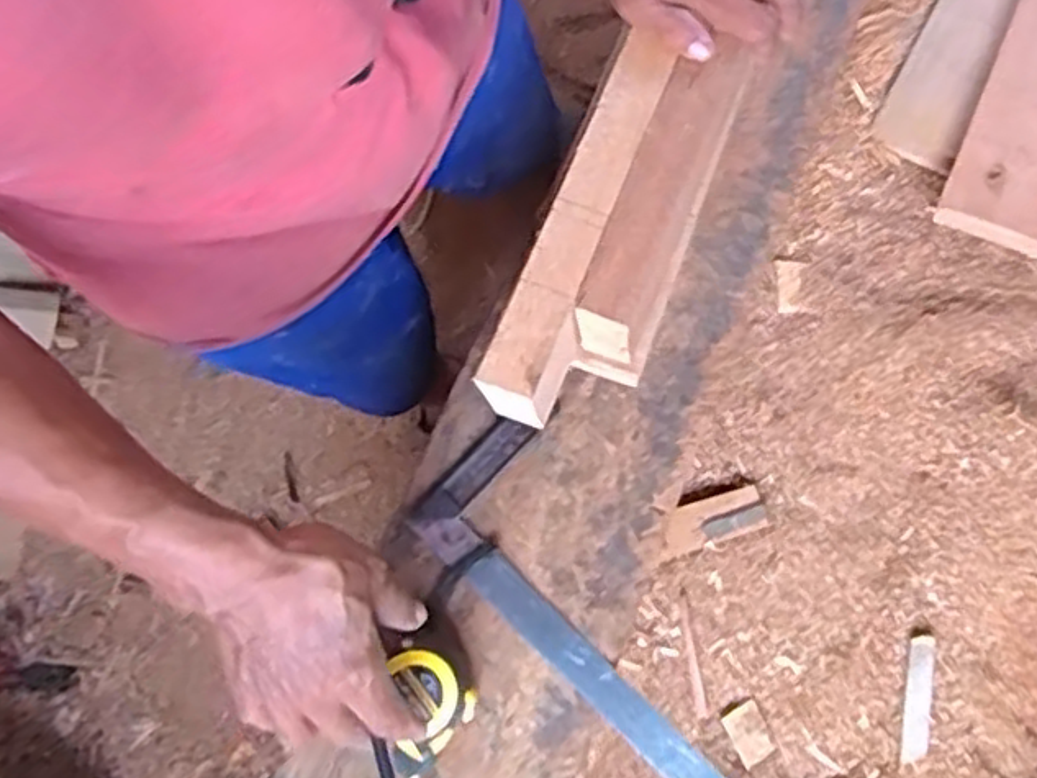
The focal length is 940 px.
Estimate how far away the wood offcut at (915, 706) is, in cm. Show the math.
Endpoints: (922, 629), (913, 765)
Real size ~ 11.9 cm
Apparent size = sqrt((922 - 913)**2 + (765 - 629)**2) = 136 px
Distance from the camera = focal length * real size / apparent size = 940 * 11.9 / 136 = 82.2 cm
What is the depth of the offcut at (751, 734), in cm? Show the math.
Endpoints: (735, 705), (762, 763)
Real size ~ 5.8 cm
Apparent size = sqrt((762 - 735)**2 + (763 - 705)**2) = 64 px
Distance from the camera = focal length * real size / apparent size = 940 * 5.8 / 64 = 85.2 cm
